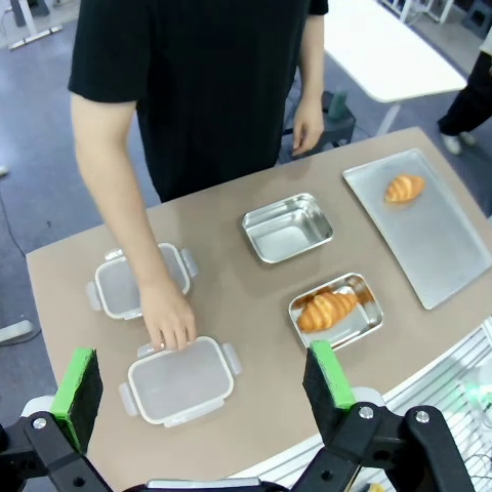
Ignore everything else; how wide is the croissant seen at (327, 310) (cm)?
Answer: approximately 6.7 cm
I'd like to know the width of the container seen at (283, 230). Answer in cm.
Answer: approximately 12.4 cm
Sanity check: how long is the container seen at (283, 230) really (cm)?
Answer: approximately 17.7 cm
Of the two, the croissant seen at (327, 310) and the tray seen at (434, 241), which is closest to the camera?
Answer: the croissant
